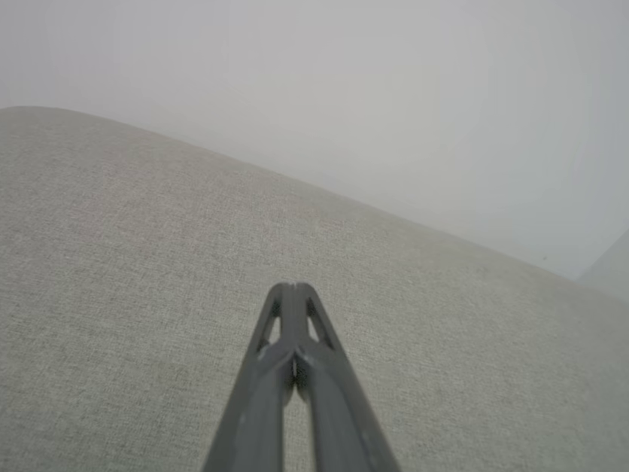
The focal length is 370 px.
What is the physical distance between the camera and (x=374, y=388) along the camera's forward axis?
23.3 cm

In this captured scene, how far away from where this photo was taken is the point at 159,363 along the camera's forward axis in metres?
0.199

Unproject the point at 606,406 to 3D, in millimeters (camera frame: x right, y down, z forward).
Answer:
(226, 132, 288)

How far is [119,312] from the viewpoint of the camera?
21.6cm

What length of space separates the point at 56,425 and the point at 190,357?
0.070m

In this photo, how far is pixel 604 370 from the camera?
32.6 centimetres

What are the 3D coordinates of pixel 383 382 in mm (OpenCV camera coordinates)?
(44, 94, 239)

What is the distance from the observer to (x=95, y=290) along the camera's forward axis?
221 mm

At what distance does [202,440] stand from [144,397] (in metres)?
0.037

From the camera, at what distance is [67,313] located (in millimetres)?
202

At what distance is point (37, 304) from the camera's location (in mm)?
199

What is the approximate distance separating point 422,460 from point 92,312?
0.678 feet

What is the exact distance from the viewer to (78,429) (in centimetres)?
16.1

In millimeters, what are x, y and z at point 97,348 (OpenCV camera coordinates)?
(-119, 61, 193)

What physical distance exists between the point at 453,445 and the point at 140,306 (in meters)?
0.208

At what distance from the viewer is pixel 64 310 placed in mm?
203

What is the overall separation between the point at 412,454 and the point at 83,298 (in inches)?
8.39
